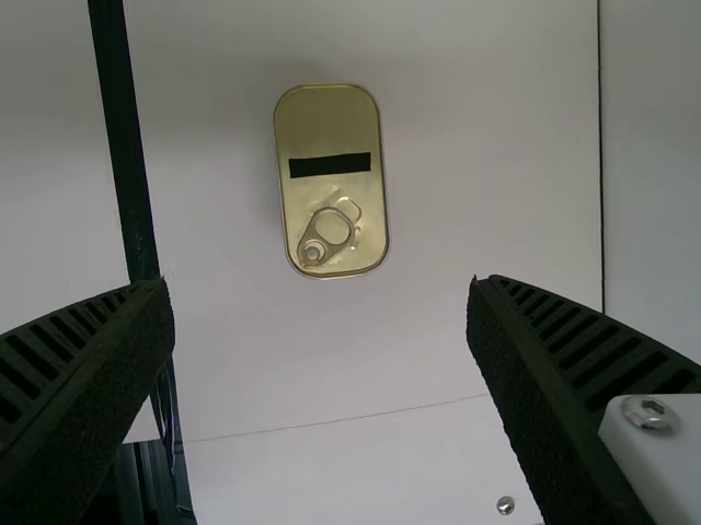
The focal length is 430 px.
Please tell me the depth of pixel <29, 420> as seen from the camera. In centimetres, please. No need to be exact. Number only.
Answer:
7
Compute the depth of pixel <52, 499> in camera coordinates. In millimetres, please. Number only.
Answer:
64
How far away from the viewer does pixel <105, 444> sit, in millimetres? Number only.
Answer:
81
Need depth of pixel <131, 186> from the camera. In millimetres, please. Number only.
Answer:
253
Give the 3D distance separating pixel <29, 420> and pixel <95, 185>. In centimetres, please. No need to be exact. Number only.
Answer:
22
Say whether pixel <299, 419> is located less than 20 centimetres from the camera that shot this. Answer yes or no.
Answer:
No
